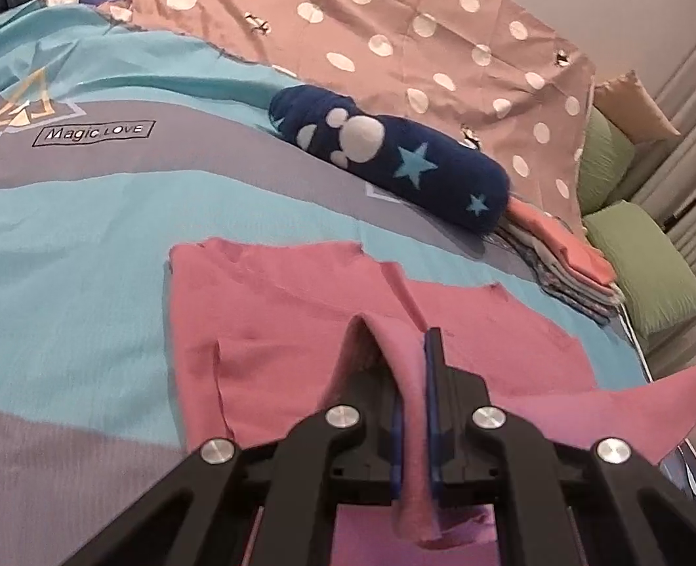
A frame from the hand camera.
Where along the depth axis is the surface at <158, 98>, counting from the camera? 17.7 inches
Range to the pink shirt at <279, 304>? 11.2 inches
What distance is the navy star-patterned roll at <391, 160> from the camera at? 19.1 inches
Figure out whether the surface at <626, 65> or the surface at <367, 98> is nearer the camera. the surface at <367, 98>
